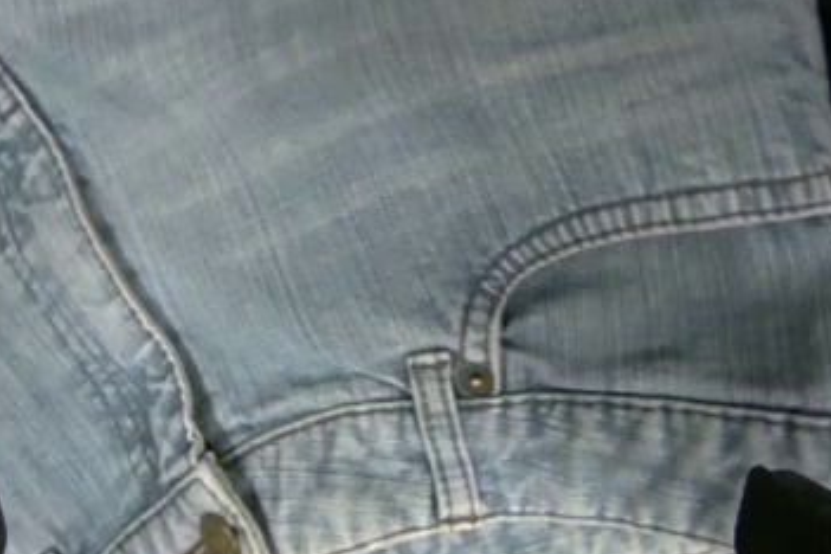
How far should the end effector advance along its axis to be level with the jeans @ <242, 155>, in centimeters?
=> About 16.8 cm.
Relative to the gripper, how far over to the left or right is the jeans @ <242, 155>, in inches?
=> Best guess: 1.9 in left.
